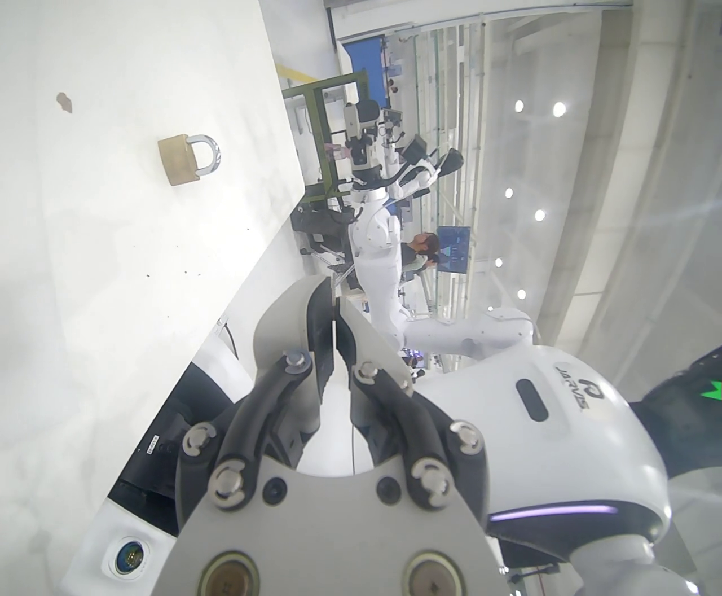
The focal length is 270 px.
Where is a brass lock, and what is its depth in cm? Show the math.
Location: (181, 168)
Opposite edges: (185, 135), (197, 180)
Size in pixels = √((197 - 185)² + (180 - 135)²) = 47 px
Real size ≈ 4.5 cm
Depth = focal length · real size / size in pixels = 270 · 4.5 / 47 = 25.9 cm
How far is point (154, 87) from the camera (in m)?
0.261
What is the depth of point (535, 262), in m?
4.352
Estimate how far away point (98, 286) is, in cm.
20.0
